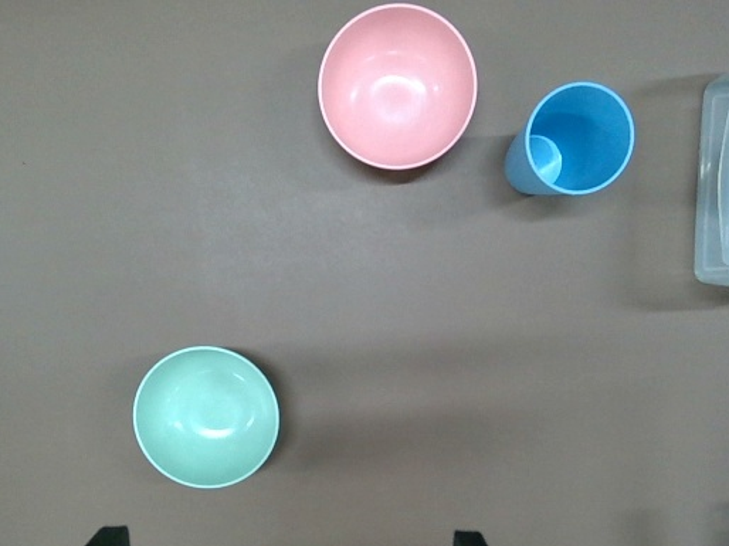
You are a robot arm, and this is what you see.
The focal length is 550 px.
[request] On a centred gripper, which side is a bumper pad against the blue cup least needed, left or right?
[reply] left
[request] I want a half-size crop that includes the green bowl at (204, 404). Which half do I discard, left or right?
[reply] right
